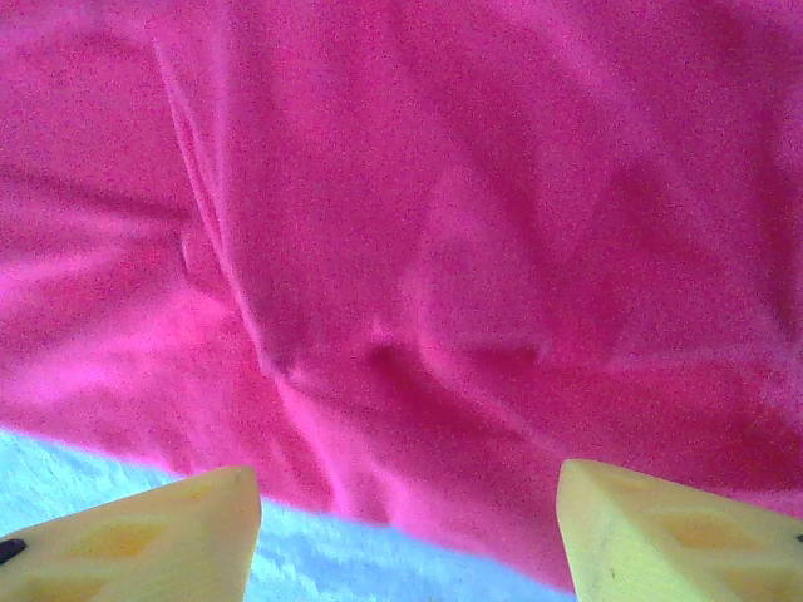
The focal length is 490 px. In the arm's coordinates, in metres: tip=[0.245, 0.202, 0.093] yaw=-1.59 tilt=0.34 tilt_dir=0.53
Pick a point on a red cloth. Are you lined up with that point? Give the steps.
Red cloth: at (397, 256)
Where the gripper would land: (442, 387)
Gap right in the image ≈ -0.013 m
Gap up in the image ≈ 0.041 m
Image right, in the arm's axes = (cos(yaw), sin(yaw)) = (cos(-1.59), sin(-1.59)) = (-0.019, -1.000)
Image up, in the arm's axes = (-sin(yaw), cos(yaw)) = (1.000, -0.019)
Move = gap right · image right + gap up · image up = -0.013 · (-0.019, -1.000) + 0.041 · (1.000, -0.019) = (0.041, 0.012) m
Goal = tip + move = (0.245, 0.202) + (0.041, 0.012) = (0.286, 0.214) m
Length of the move = √(0.041² + 0.012²) = 0.043 m
Lined up (within 0.02 m)? 0.043 ≥ 0.02, so no
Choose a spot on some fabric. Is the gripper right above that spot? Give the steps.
Fabric: at (310, 558)
Where the gripper would land: (442, 387)
Gap right in the image ≈ -0.055 m
Gap up in the image ≈ -0.078 m
Image right, in the arm's axes = (cos(yaw), sin(yaw)) = (cos(-1.59), sin(-1.59)) = (-0.019, -1.000)
Image up, in the arm's axes = (-sin(yaw), cos(yaw)) = (1.000, -0.019)
Move = gap right · image right + gap up · image up = -0.055 · (-0.019, -1.000) + (-0.078) · (1.000, -0.019) = (-0.077, 0.056) m
Goal = tip + move = (0.245, 0.202) + (-0.077, 0.056) = (0.168, 0.258) m
Length of the move = √((-0.077)² + 0.056²) = 0.095 m
Lined up (within 0.02 m)? 0.095 ≥ 0.02, so no
